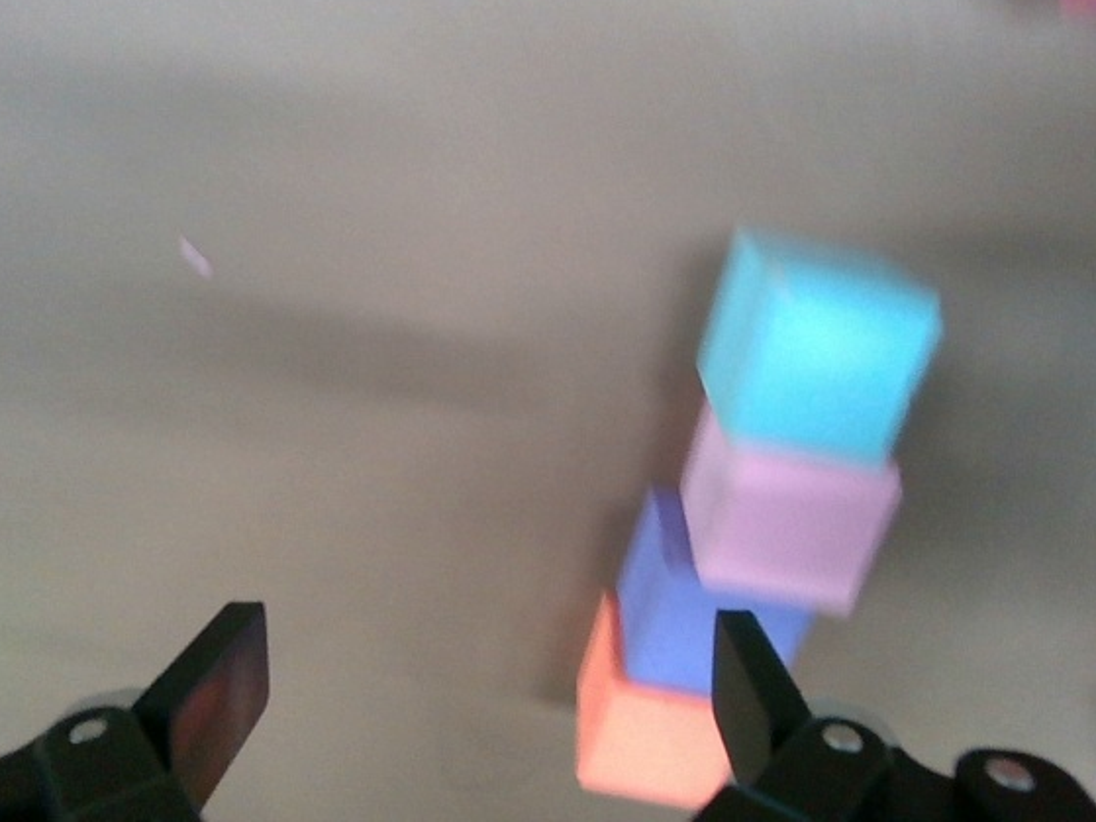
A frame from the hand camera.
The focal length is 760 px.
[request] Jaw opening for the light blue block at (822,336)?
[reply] approximately 8.3 cm
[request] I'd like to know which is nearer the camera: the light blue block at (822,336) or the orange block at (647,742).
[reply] the light blue block
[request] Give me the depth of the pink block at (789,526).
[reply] approximately 28.0 cm
